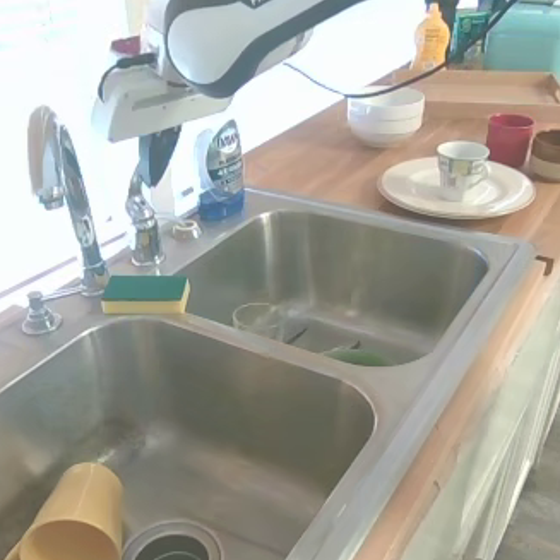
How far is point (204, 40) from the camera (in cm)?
59.5
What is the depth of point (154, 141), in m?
0.830
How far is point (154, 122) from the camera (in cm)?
79.4
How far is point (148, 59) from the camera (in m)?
0.735
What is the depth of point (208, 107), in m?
0.844
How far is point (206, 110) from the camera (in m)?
0.847
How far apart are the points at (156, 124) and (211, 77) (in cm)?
19.9
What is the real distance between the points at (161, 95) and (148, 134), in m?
0.060
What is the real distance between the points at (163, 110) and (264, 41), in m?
0.237
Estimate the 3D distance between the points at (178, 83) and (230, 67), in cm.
16.1
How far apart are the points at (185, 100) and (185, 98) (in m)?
0.002
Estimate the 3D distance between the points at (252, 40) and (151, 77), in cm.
19.5
